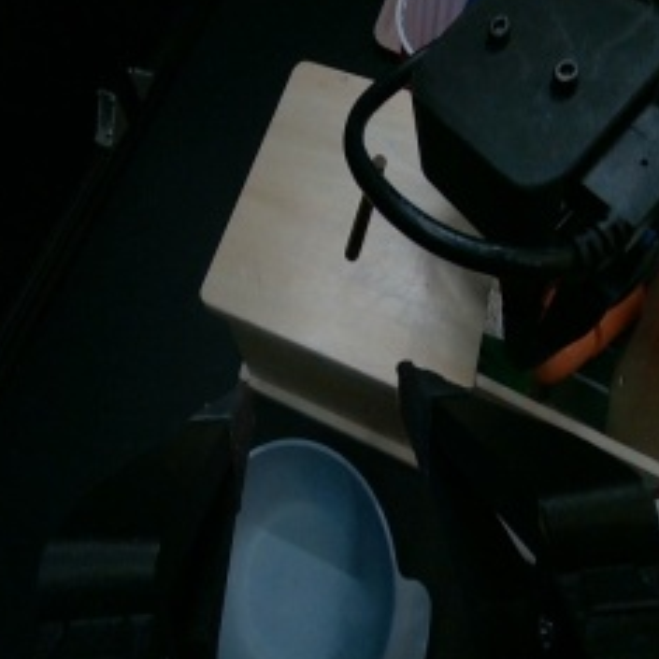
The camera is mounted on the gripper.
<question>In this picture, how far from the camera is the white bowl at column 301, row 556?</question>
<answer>29.6 cm</answer>
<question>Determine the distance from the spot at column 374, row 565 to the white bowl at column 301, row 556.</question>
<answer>5.3 cm</answer>
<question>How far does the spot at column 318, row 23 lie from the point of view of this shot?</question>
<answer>45.5 cm</answer>
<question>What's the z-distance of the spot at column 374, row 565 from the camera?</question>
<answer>27.1 cm</answer>
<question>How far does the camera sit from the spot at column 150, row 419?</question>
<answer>33.4 cm</answer>
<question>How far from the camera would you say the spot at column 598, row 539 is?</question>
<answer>7.4 cm</answer>
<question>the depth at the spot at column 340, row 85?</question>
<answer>27.9 cm</answer>
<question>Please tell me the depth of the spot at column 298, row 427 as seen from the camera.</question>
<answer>32.7 cm</answer>
